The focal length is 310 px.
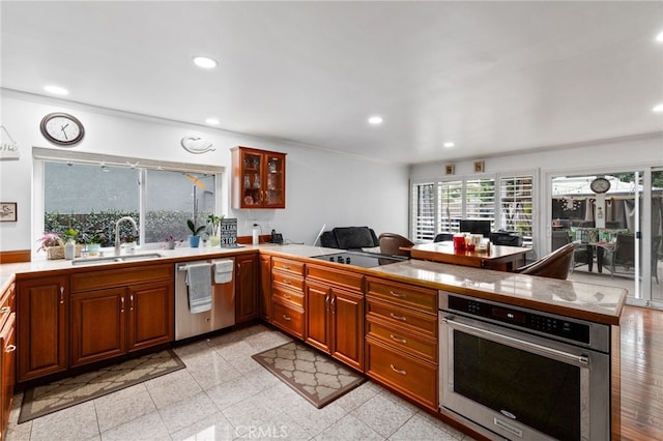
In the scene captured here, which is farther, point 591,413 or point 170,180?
point 170,180

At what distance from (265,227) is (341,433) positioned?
299 cm

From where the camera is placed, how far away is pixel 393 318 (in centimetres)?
217

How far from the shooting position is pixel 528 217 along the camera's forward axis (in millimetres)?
5434

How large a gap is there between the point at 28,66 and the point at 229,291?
245cm

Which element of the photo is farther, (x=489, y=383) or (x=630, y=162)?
(x=630, y=162)

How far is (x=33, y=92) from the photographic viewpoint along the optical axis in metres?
2.72

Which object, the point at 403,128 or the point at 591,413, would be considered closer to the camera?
the point at 591,413

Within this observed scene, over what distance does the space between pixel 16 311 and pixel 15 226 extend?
2.96 ft

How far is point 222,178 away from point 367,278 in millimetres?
2653

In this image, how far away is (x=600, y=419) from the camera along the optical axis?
1.33m

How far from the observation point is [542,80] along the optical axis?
248 cm

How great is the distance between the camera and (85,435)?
6.03 feet

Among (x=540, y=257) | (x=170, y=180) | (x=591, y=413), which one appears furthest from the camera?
(x=540, y=257)

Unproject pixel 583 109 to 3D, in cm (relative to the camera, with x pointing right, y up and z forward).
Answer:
(260, 115, 317)

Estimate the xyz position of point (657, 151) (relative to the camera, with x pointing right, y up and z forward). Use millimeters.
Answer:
(4480, 947, 4238)

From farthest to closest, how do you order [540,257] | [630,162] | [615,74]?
[540,257] > [630,162] > [615,74]

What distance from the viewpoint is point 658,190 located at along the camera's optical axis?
4293 mm

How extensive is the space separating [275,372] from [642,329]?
416cm

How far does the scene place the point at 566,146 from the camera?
4.95 metres

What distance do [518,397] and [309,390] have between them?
4.51 feet

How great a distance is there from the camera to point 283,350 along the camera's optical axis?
2.95 m

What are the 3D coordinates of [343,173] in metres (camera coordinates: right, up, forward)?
(0.21, 0.85, 5.56)
